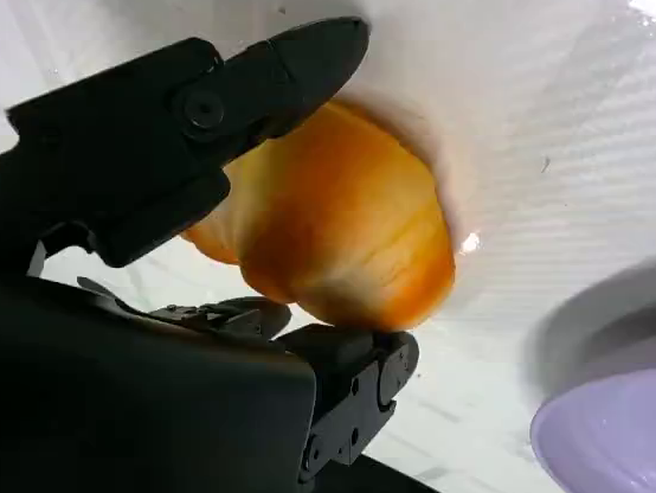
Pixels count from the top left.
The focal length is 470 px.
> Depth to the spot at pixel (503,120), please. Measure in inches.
4.7 inches
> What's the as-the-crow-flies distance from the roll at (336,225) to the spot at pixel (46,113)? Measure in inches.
2.7 inches
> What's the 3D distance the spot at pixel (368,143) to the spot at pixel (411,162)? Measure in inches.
0.6 inches
